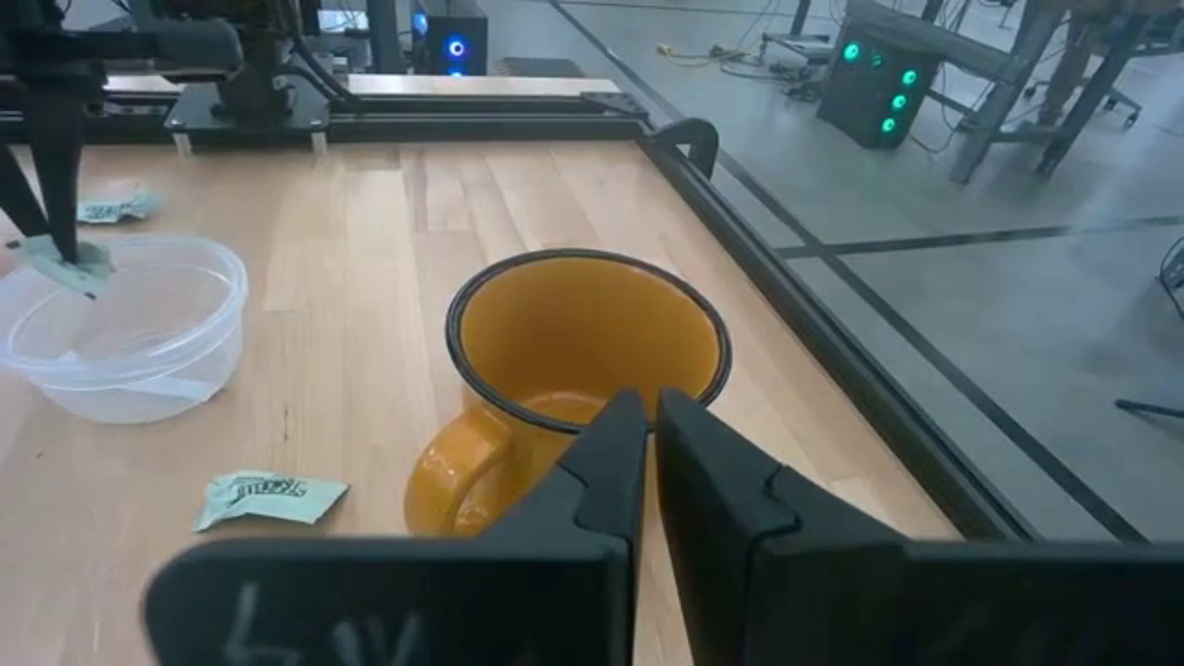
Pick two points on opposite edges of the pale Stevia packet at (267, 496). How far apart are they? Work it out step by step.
Physical span: about 5.7 cm
Opposite edges: (206, 501), (342, 492)
Span in the image = sqrt((342 - 206)^2 + (501 - 492)^2) = 136 px
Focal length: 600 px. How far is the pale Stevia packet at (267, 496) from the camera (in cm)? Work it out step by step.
Distance from the camera = focal length * physical span / span in the image = 600 * 5.7 / 136 = 25.1 cm
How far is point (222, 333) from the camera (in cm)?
28.7
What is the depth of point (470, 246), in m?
0.446
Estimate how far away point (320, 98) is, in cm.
56.1
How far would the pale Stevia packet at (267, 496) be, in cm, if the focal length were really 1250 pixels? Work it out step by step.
Distance from the camera = focal length * physical span / span in the image = 1250 * 5.7 / 136 = 52.4 cm
